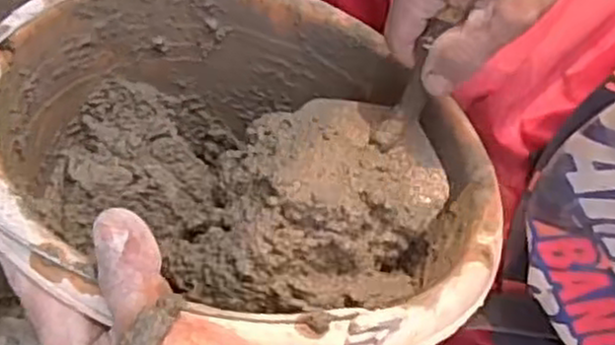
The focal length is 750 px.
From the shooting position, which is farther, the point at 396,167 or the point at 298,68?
the point at 298,68

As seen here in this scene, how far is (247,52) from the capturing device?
0.455 metres

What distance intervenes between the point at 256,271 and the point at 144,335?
84 millimetres

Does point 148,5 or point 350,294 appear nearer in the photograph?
point 350,294

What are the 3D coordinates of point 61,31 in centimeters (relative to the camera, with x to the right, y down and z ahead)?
(-12.6, -7.3, 37.5)

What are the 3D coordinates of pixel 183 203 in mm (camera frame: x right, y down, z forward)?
(-75, 18, 446)

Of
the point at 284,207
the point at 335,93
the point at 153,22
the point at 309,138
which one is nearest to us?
the point at 284,207

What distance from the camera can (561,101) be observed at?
1.587 ft

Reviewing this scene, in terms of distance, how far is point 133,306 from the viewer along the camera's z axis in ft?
0.826

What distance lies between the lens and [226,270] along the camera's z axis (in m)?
0.321

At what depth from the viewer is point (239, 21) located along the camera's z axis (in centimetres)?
44.0

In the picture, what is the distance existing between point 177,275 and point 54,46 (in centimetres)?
14.1

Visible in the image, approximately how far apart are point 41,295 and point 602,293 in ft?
0.824

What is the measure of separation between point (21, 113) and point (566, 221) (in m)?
0.265

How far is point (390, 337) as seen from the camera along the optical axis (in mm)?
299

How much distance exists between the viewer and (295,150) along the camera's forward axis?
0.362 m

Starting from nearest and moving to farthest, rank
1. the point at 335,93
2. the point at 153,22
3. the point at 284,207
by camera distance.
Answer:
the point at 284,207 < the point at 153,22 < the point at 335,93

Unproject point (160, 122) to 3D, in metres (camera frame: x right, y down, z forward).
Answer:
(-0.089, -0.030, 0.448)

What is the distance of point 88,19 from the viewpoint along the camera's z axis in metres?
0.387

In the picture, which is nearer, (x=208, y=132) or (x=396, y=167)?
(x=396, y=167)

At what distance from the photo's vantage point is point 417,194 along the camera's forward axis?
375 mm

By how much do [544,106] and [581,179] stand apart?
15.4 centimetres

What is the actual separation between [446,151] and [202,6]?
0.161 metres
